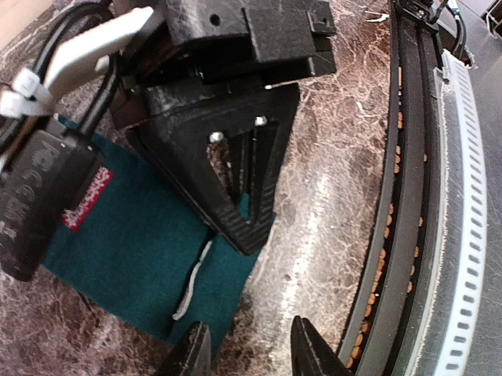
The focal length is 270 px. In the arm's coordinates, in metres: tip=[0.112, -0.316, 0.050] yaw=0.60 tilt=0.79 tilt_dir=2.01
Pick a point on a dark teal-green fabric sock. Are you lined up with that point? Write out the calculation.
Dark teal-green fabric sock: at (131, 254)
Where the gripper would land if lowered vertically: (237, 317)
Gap right in the image: about -0.056 m
Gap up in the image: about 0.031 m
Image right, in the arm's axes = (cos(yaw), sin(yaw)) = (cos(0.60), sin(0.60)) = (0.825, 0.565)
Image up, in the arm's axes = (-sin(yaw), cos(yaw)) = (-0.565, 0.825)
Move = gap right * image right + gap up * image up = -0.056 * (0.825, 0.565) + 0.031 * (-0.565, 0.825) = (-0.064, -0.006) m
Target = tip + move = (0.112, -0.316) + (-0.064, -0.006) = (0.048, -0.322) m
Length of the move = sqrt((-0.064)^2 + (-0.006)^2) = 0.064 m
Lined up (within 0.02 m)? 0.064 >= 0.02, so no
